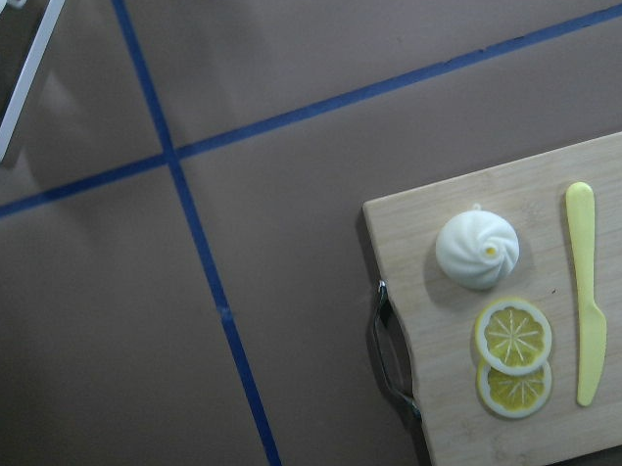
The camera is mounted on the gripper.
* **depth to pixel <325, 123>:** 36.5 centimetres
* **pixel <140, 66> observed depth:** 36.3 centimetres
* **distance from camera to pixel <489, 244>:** 31.9 centimetres
